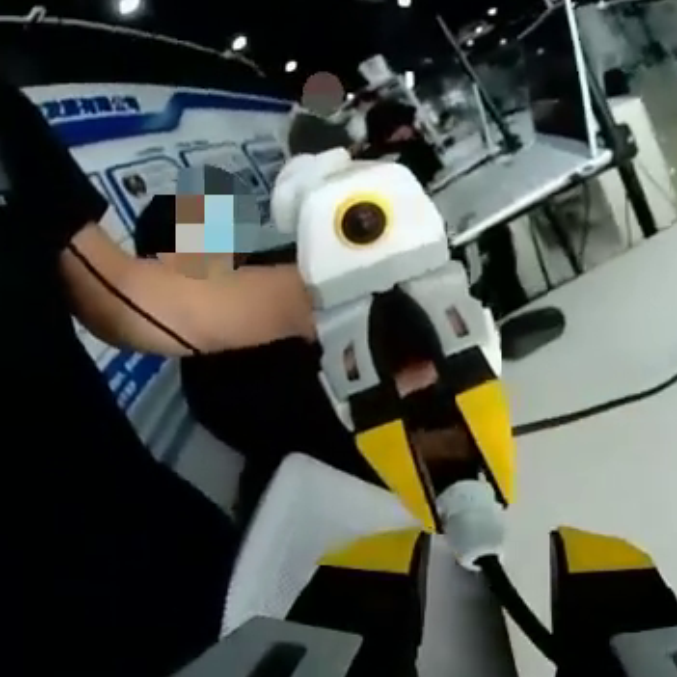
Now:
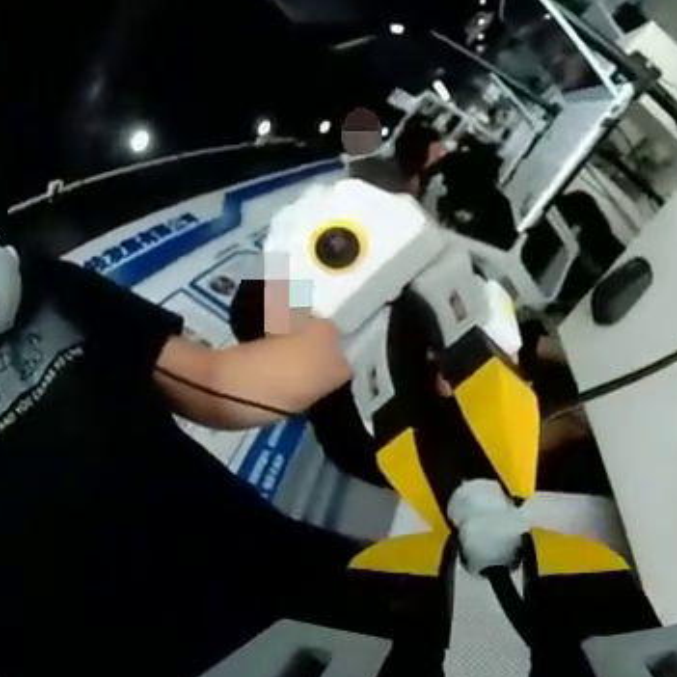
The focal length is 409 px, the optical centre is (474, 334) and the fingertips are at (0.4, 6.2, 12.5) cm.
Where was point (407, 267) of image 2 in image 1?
[413, 267]
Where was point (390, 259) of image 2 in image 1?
[401, 253]
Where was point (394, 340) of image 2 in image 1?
[377, 331]
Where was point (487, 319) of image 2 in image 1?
[485, 342]
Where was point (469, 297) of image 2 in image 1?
[469, 317]
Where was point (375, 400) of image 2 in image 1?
[353, 382]
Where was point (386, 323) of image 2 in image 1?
[368, 311]
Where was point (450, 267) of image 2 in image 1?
[449, 281]
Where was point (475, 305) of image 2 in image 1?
[476, 326]
